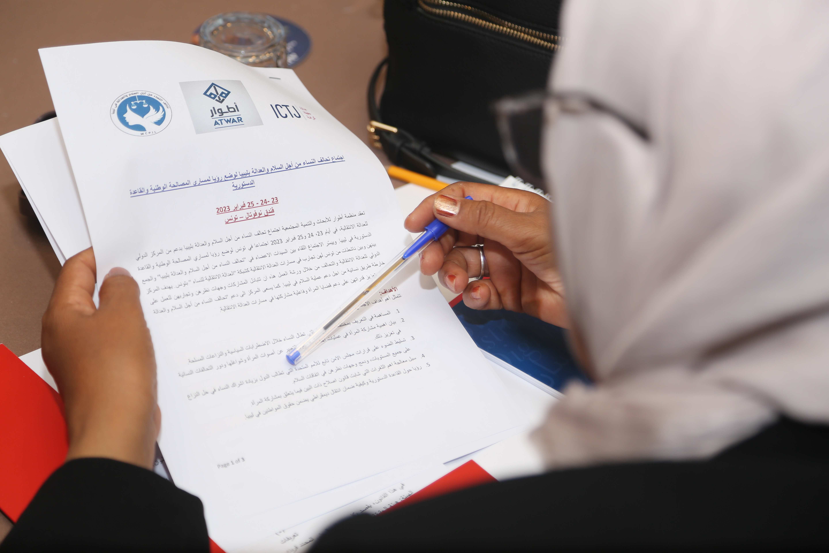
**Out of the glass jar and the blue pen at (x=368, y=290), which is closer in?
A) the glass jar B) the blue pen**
B) the blue pen

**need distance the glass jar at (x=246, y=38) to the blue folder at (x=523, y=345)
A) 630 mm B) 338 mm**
B) 338 mm

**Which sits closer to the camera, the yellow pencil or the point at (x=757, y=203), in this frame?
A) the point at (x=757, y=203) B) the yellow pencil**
A) the point at (x=757, y=203)

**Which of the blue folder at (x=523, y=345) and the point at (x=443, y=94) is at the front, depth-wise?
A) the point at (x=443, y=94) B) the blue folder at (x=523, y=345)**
B) the blue folder at (x=523, y=345)

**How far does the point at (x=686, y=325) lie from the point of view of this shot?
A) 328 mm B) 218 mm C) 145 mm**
B) 218 mm

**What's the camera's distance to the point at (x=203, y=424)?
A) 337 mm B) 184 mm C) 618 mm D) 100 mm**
A) 337 mm

